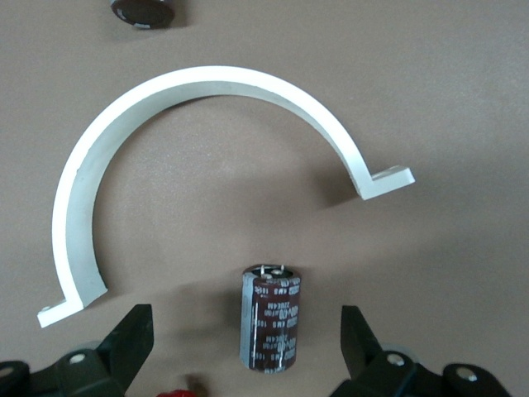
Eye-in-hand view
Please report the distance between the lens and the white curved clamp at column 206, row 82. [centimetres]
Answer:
15.2 cm
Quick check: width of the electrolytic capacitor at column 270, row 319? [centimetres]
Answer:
2.8 cm
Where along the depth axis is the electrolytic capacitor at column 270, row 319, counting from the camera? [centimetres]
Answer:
15.1 cm
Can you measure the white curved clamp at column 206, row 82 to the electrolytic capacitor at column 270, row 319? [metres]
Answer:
0.116 m
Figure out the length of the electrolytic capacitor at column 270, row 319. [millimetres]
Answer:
52 mm
